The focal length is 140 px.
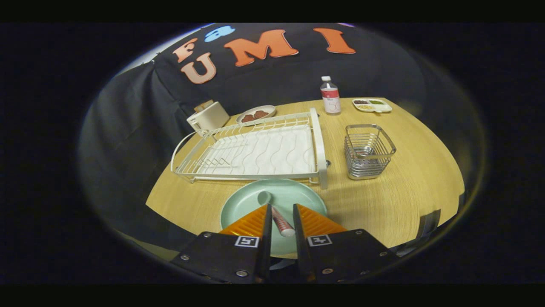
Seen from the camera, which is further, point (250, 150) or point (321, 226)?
point (250, 150)

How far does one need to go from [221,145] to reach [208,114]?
223mm

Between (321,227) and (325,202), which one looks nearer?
(321,227)

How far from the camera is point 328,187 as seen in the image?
283 mm

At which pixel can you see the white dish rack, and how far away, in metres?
(255,149), 0.488 metres

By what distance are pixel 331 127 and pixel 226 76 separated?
0.630 m

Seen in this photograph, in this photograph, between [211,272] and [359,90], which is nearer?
[211,272]

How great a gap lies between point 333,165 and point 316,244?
0.908 feet

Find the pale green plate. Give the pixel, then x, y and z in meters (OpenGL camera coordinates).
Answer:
(306, 198), at (0.068, -0.068, -0.269)

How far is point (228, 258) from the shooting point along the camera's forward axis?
61 millimetres

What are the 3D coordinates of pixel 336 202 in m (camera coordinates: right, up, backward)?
(0.127, -0.077, -0.253)

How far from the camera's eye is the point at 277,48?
49.9 centimetres

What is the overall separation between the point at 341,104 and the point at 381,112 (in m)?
0.190

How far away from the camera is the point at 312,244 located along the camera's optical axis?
7.2cm

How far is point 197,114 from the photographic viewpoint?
0.638 metres

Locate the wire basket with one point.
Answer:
(368, 151)

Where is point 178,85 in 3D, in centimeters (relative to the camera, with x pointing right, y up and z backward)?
(-67.9, 56.7, -72.5)

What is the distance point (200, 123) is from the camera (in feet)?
2.183

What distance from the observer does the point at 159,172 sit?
993mm

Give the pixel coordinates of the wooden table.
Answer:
(405, 204)

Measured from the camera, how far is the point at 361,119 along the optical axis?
41.5 centimetres

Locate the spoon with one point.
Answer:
(275, 213)
